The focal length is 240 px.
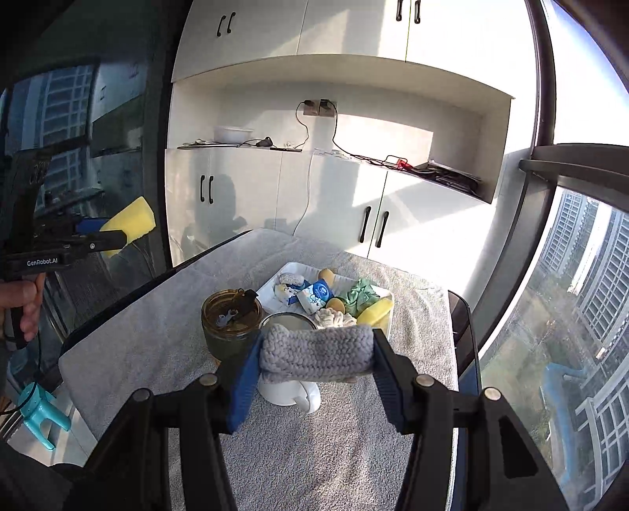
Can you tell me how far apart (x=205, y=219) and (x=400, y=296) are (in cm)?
95.8

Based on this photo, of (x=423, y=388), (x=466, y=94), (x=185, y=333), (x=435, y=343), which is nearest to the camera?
(x=423, y=388)

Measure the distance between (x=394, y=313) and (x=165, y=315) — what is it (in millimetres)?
506

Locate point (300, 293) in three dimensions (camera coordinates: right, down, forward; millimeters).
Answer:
(-31, 42, 493)

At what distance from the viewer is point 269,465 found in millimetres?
227

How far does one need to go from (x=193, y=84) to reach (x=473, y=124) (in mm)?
1481

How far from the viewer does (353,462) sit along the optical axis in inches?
9.48

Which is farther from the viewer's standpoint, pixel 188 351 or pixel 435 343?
pixel 435 343

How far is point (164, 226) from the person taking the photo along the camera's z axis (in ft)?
4.062

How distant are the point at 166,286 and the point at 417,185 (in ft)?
2.520

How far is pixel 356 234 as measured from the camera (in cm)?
83.2

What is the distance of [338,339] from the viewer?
0.106 m

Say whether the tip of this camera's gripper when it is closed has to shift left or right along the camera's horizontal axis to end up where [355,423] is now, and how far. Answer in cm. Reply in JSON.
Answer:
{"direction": "right", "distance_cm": 5.7}

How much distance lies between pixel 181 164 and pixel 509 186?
1.409m

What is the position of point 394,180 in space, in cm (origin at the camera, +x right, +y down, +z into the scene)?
(25.4, -29.6, 70.4)

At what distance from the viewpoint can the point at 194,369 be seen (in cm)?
33.2

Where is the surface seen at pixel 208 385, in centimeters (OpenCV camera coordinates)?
(-3.9, 4.1, 7.4)

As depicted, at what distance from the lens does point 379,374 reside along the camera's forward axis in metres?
0.096

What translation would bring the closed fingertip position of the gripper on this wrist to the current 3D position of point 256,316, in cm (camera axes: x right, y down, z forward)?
(-8.2, 2.3, 18.9)

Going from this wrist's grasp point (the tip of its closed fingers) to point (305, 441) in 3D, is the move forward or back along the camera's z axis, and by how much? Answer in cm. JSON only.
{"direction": "forward", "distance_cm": 13.6}

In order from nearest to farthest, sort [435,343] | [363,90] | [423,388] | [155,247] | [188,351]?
[423,388], [188,351], [435,343], [363,90], [155,247]

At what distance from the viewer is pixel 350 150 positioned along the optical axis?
3.544 ft

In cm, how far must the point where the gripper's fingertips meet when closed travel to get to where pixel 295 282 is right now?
40.2

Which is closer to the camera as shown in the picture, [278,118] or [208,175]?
[208,175]

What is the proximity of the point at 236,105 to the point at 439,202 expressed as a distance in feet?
4.213

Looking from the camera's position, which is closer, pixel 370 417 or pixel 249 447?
pixel 249 447

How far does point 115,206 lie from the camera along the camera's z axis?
1386 millimetres
